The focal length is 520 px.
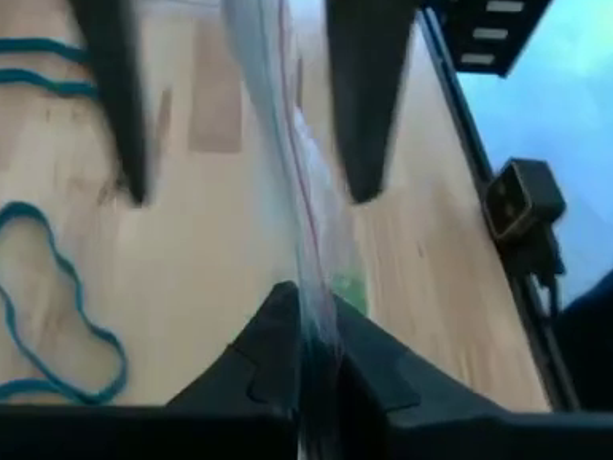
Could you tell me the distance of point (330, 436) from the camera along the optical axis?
0.086 meters

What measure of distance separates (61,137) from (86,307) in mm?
157

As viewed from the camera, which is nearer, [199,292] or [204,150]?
[199,292]

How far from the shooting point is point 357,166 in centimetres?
10.6

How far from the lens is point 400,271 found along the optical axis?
368 millimetres

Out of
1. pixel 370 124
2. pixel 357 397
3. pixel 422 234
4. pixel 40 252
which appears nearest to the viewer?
pixel 357 397

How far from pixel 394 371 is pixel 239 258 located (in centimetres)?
29.0

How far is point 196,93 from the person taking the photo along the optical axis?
0.445 meters

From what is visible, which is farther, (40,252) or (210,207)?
(210,207)

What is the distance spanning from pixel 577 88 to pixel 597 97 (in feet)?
0.226

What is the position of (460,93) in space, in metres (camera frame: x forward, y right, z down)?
(0.492, 0.140, -0.127)

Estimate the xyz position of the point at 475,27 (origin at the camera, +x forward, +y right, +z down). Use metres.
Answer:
(0.730, 0.228, -0.277)

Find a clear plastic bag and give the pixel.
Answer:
[284, 159]

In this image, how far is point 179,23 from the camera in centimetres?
49.9

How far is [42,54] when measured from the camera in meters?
0.443

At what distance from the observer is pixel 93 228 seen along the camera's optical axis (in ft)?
1.146

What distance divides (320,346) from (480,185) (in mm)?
368

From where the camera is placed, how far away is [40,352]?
0.293m
